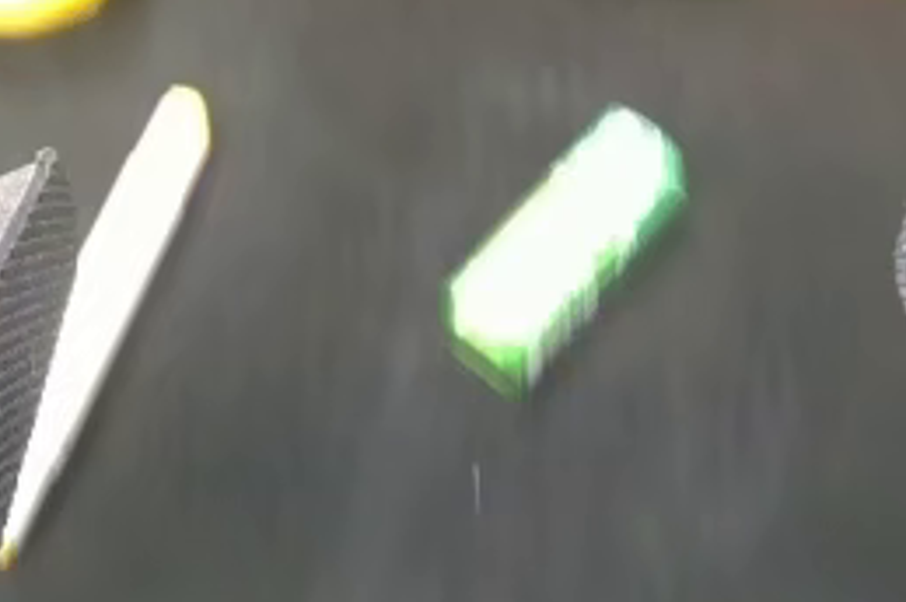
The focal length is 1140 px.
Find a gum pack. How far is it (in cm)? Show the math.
Location: (568, 246)
Edge pixels: (466, 361), (663, 129)
Size in the image = √((663 - 466)² + (361 - 129)²) = 304 px
Real size ≈ 9.2 cm
Depth = focal length × real size / size in the image = 1140 × 9.2 / 304 = 34.5 cm
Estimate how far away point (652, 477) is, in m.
0.31
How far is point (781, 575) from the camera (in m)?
0.29
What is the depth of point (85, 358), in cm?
34.2
